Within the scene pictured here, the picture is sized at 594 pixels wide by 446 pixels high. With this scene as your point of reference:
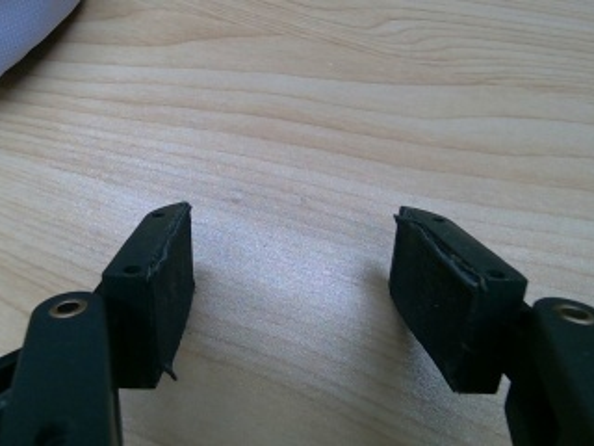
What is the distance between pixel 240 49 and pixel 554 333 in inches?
5.31

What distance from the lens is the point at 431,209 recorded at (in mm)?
122

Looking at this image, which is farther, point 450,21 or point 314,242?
point 450,21

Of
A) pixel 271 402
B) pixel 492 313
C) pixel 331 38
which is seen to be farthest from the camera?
pixel 331 38

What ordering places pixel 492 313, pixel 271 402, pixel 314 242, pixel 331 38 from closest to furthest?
pixel 492 313, pixel 271 402, pixel 314 242, pixel 331 38

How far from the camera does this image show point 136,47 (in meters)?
0.148

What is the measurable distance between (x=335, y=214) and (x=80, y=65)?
0.109 meters

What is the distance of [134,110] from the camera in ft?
0.434

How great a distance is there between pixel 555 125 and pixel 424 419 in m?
0.109

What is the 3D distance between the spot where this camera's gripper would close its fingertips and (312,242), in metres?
0.007

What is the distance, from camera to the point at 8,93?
0.132 metres

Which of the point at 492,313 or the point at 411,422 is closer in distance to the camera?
the point at 492,313

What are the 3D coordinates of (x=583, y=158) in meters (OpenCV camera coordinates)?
(0.091, -0.020, 0.137)

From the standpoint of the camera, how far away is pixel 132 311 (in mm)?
65

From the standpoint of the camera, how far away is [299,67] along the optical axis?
0.488 ft

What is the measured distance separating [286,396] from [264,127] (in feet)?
0.271

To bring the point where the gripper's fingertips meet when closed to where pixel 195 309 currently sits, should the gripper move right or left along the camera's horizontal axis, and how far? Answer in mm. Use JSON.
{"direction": "left", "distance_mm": 24}

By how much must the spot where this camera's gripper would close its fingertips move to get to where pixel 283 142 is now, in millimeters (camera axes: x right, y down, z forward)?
(-3, -35, 18)

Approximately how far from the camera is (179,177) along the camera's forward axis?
0.120 m

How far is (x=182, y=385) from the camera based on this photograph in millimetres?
91

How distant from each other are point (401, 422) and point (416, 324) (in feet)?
0.080

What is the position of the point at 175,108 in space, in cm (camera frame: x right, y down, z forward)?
(-4.2, -3.9, 13.4)

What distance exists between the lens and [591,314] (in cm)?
6.7

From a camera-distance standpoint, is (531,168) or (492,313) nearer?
(492,313)

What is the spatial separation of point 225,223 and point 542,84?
0.414 ft

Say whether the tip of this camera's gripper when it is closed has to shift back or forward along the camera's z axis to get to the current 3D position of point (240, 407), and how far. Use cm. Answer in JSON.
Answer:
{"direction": "back", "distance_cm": 2.2}

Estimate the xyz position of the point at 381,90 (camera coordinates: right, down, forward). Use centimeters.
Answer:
(2.9, -4.7, 14.6)
